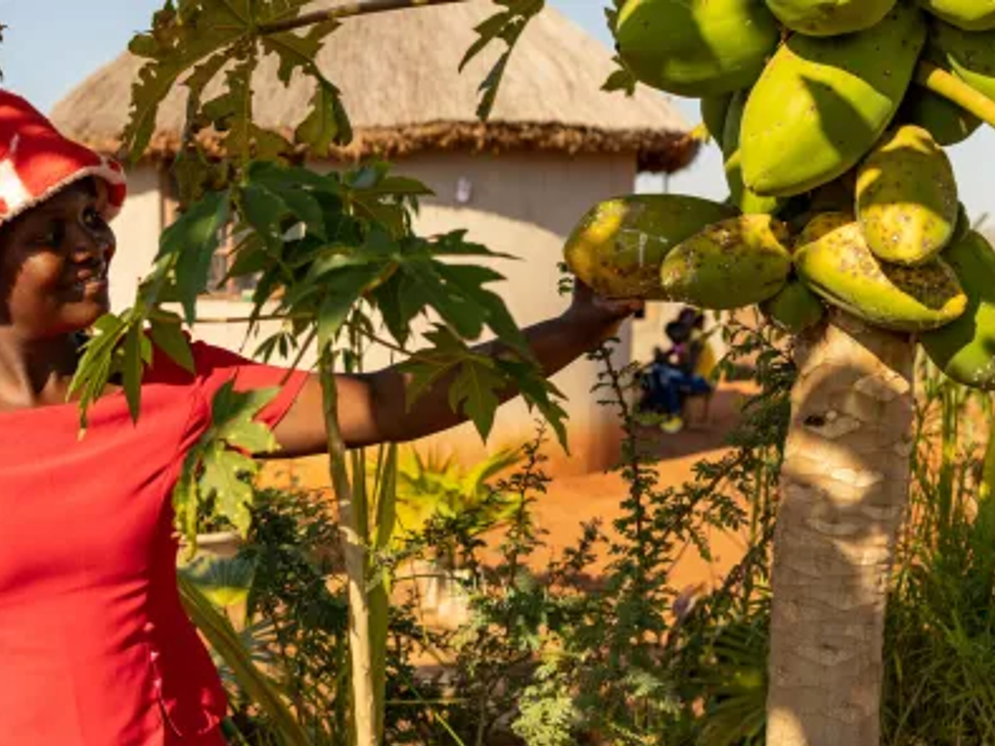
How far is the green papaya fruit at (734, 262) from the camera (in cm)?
102.4
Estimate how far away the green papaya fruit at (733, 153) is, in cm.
109.3
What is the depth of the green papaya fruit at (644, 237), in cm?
115.7
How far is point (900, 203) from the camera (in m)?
0.95
